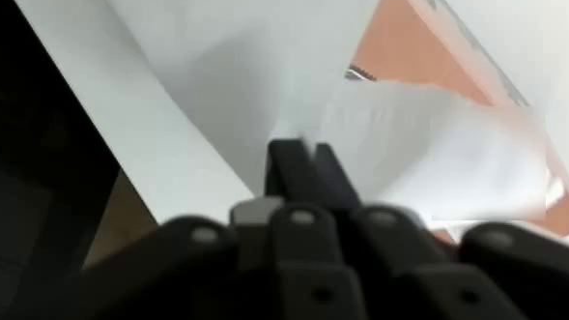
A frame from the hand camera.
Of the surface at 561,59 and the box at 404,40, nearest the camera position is the box at 404,40.
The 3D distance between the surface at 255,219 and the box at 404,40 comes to 0.28m.
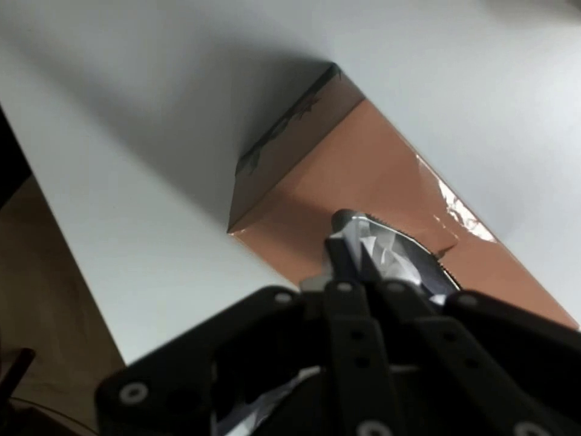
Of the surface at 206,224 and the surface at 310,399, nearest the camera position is the surface at 310,399.
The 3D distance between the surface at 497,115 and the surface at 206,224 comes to 0.27m.
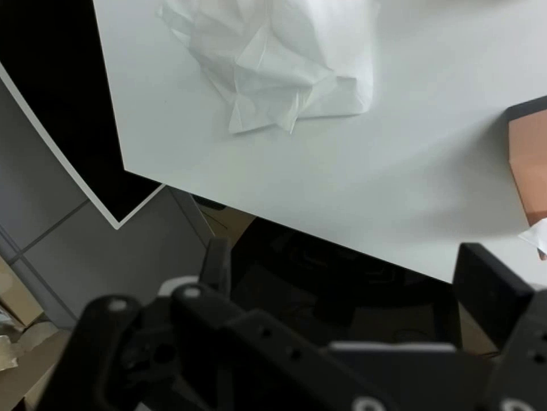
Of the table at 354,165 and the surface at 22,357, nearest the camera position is the table at 354,165.
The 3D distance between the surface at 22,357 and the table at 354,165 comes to 1.20m.
